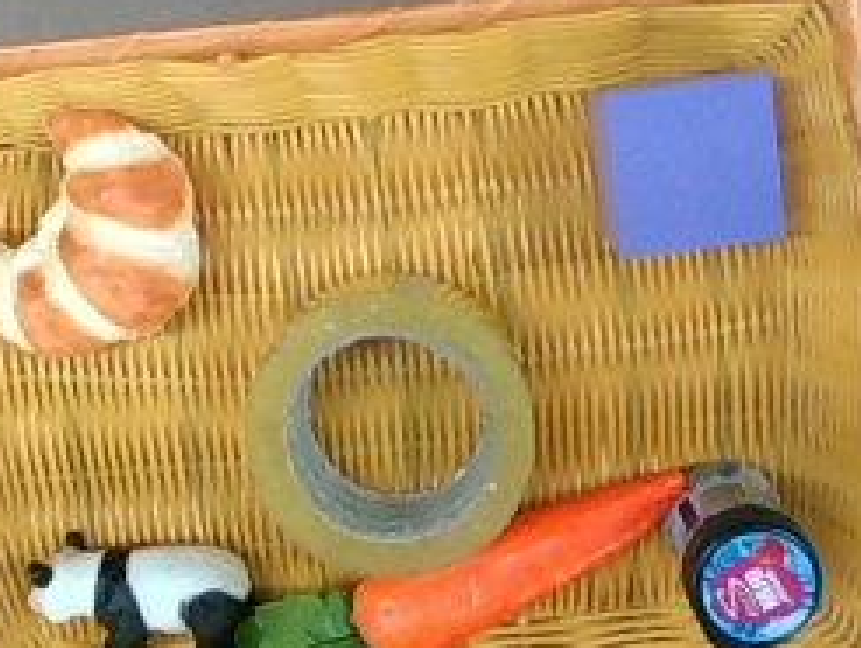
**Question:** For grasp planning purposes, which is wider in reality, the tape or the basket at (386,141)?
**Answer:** the basket

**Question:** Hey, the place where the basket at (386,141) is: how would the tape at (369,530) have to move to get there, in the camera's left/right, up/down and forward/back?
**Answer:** right by 0.2 in, up by 6.0 in, forward by 1.2 in

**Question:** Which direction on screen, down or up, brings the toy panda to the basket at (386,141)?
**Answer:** up

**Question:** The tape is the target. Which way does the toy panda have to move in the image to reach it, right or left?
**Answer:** right

